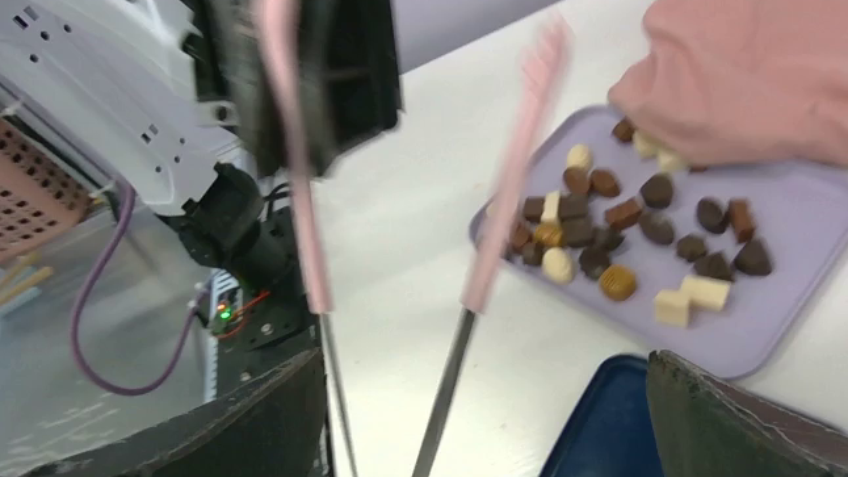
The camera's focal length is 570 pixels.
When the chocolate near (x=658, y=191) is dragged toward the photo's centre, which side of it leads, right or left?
left
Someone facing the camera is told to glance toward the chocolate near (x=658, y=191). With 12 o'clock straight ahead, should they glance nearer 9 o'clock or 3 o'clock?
9 o'clock
